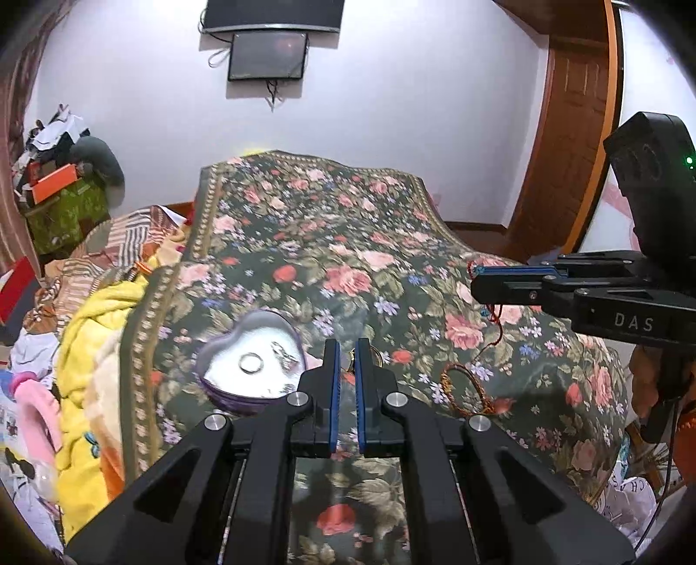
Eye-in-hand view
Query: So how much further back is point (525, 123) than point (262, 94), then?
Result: 46.9 centimetres behind.
